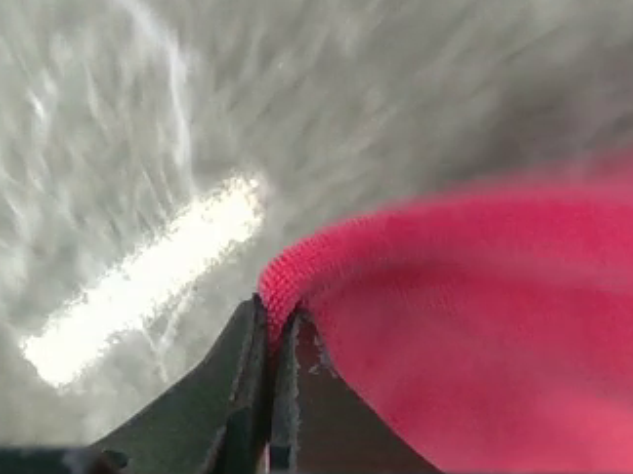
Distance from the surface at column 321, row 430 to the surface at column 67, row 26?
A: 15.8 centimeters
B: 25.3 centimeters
B
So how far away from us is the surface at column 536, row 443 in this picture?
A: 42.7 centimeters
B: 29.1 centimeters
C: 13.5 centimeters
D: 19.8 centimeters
D
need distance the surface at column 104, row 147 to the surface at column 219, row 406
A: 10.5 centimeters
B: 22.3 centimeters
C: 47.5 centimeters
B
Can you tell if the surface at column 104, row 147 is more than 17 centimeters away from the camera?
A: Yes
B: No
A
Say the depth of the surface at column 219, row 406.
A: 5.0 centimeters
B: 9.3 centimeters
B
